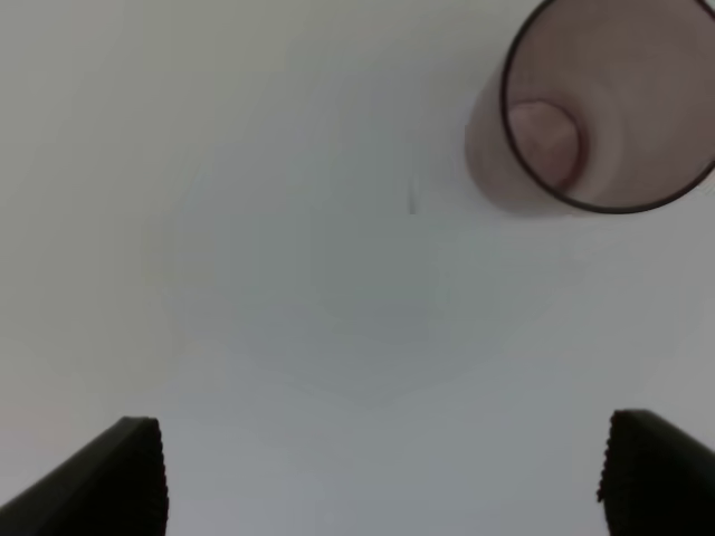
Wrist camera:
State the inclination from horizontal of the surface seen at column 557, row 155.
4 deg
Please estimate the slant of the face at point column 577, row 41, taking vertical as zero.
0 deg
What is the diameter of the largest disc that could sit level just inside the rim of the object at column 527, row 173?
0.060 metres
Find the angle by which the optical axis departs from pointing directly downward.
1 deg
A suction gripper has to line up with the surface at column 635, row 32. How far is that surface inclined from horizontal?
83 deg
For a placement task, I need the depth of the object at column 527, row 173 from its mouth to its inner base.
0.094 metres
